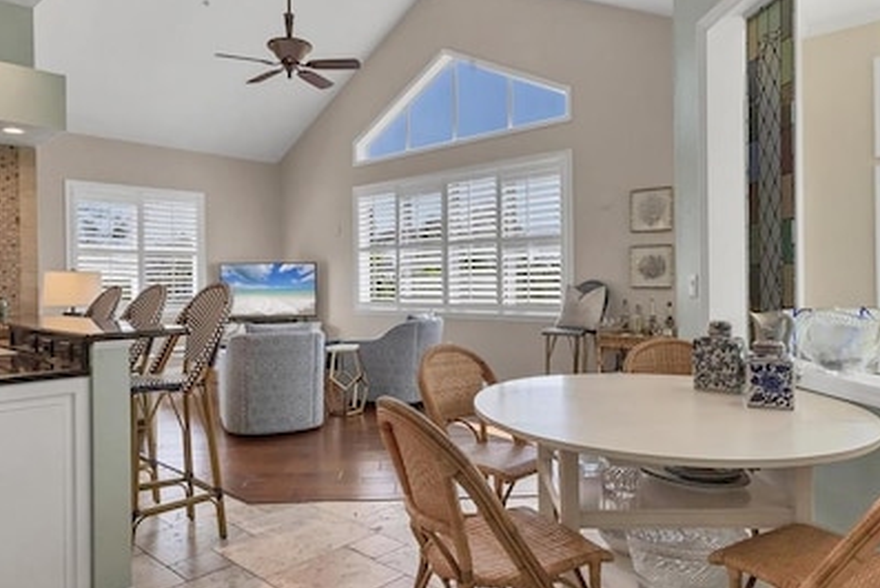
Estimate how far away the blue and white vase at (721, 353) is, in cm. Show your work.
Edges: (718, 320), (718, 393)
Physical size ≈ 25.6 cm
Size in the image = 393 - 320 = 73 px
Focal length ≈ 630 px
Distance = focal length × physical size / size in the image = 630 × 25.6 / 73 = 220.9 cm
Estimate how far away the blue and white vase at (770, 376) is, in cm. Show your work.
Edges: (770, 342), (770, 408)
Physical size ≈ 21.1 cm
Size in the image = 408 - 342 = 66 px
Distance = focal length × physical size / size in the image = 630 × 21.1 / 66 = 201.4 cm
